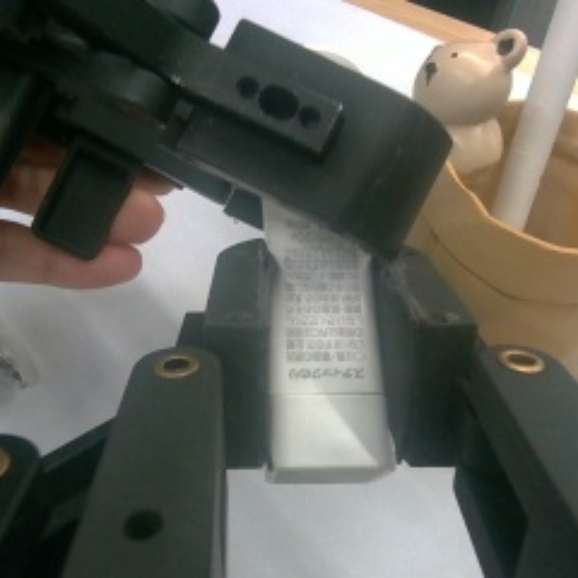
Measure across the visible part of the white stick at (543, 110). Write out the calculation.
True span ≈ 1.1 cm
Endpoints: (525, 104), (561, 116)
Span in pixels = √((561 - 525)² + (116 - 104)²) = 38 px
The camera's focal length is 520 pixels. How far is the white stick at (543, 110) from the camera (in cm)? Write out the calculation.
Depth = focal length × true span / span in pixels = 520 × 1.1 / 38 = 15.1 cm
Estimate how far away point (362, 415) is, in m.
0.08
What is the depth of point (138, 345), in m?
0.20
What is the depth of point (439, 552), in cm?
14.8
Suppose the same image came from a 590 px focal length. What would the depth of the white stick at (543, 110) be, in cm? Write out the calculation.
Depth = focal length × true span / span in pixels = 590 × 1.1 / 38 = 17.1 cm
